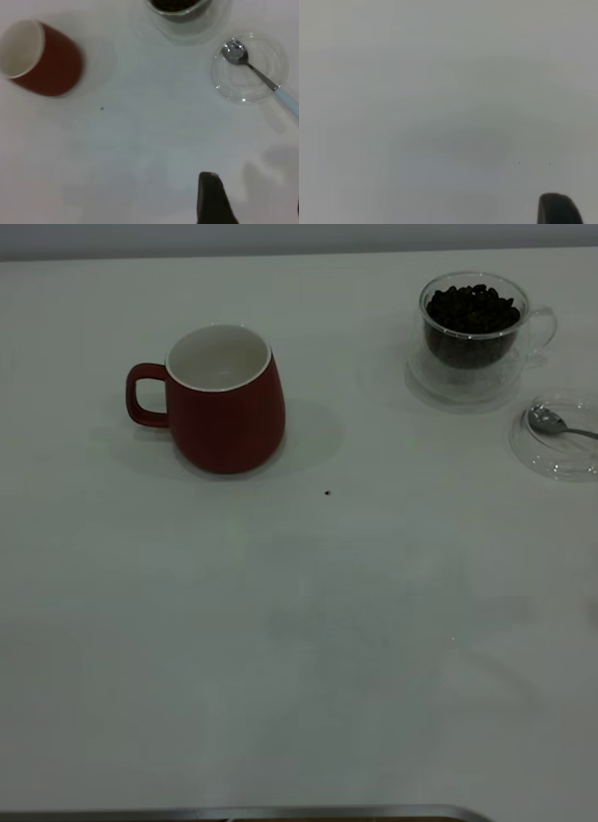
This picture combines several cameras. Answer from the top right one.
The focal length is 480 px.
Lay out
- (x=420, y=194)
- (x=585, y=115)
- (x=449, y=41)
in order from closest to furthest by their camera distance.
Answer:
(x=420, y=194), (x=585, y=115), (x=449, y=41)

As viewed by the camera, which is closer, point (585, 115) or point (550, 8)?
point (585, 115)

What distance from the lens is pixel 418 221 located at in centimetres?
45.6

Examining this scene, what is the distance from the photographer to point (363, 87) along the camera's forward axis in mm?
519

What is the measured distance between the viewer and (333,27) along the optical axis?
55.3cm

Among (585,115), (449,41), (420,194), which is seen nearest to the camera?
(420,194)

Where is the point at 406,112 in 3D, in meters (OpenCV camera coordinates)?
(-0.044, 0.001, 0.505)

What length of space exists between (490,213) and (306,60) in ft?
0.858

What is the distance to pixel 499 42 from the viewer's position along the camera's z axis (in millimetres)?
543

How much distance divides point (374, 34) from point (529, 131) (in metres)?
0.208

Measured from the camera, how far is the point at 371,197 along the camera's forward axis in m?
0.466

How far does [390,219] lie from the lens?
457 mm

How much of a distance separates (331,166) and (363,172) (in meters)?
0.033

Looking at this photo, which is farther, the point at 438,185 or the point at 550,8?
the point at 550,8

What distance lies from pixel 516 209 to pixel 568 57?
0.185 meters

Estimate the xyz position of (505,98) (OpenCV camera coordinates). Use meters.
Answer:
(0.061, -0.015, 0.512)

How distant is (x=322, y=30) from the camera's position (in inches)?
21.68

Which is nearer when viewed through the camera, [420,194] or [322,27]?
[420,194]

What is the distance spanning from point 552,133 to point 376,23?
0.774ft

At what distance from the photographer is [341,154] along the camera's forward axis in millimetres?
485

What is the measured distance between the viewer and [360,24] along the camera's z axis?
554mm

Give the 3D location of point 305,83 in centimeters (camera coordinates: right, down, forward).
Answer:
(-15.4, -3.0, 52.1)

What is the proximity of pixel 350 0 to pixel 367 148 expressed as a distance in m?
0.191
